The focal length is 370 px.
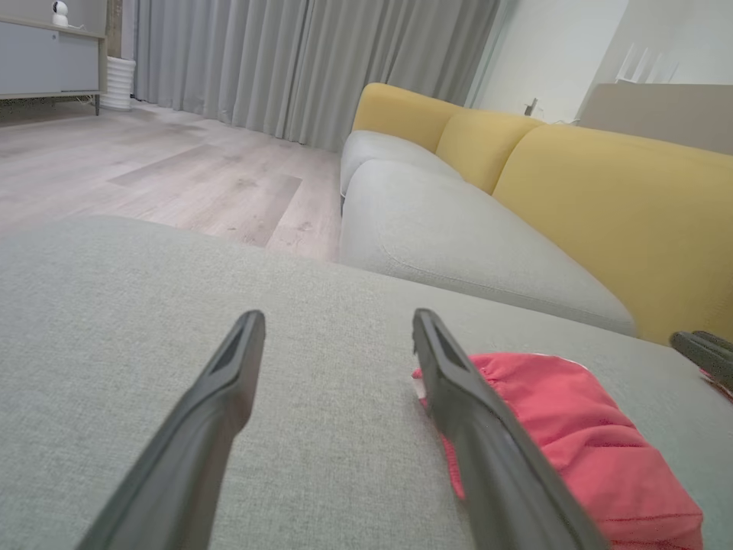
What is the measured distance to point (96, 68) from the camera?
2.252 meters

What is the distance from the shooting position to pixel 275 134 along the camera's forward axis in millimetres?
3567

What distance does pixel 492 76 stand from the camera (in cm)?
300.9

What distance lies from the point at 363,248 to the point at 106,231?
484 millimetres

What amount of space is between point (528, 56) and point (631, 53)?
2.968ft

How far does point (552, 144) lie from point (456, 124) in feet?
3.987

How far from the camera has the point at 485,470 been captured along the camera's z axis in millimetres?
64

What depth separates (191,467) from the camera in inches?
2.27

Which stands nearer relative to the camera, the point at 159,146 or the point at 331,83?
the point at 159,146

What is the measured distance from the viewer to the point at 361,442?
235 mm

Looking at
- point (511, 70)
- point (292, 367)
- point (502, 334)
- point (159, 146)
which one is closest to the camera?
point (292, 367)

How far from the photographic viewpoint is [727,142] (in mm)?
1065

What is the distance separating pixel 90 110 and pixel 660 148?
3.191 meters

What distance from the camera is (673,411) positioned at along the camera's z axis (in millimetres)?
376

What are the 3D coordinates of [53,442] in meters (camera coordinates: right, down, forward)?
(-0.167, 0.089, 0.177)

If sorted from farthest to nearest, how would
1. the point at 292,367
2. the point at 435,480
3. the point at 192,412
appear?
the point at 292,367
the point at 435,480
the point at 192,412

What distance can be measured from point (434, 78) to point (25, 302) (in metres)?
3.745

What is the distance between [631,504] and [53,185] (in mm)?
1767

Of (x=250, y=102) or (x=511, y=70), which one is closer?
(x=511, y=70)

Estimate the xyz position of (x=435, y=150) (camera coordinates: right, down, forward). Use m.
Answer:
(0.492, -0.900, 2.773)

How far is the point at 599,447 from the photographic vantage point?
24.0 centimetres

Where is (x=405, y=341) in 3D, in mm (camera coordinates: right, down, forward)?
(35, 62, 345)

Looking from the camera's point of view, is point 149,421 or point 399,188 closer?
point 149,421
